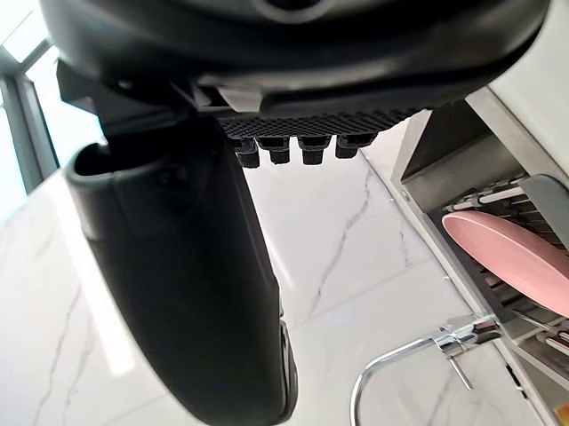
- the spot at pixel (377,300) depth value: 24.1 inches.
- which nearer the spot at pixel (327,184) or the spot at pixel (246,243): The spot at pixel (246,243).
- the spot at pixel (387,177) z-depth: 24.5 inches.
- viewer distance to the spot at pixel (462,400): 21.4 inches.
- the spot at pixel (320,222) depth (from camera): 26.5 inches.
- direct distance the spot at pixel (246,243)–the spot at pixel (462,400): 28.0 inches.
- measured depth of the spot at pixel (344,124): 3.2 inches.
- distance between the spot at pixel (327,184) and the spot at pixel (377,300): 11.8 inches.
